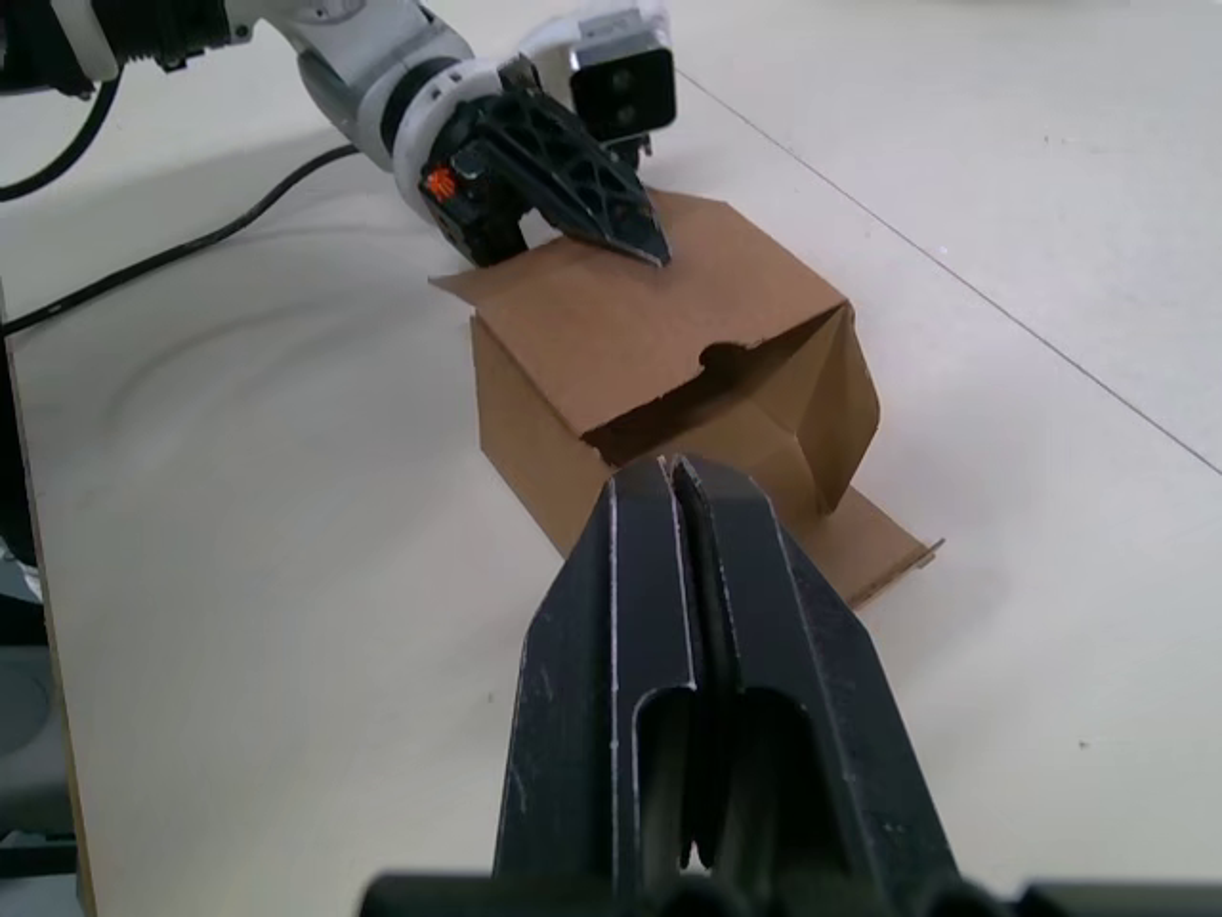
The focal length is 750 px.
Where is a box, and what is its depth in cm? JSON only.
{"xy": [701, 362], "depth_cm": 22.7}
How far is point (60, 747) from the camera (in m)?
0.229
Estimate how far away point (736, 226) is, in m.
0.256
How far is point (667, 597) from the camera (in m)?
0.066
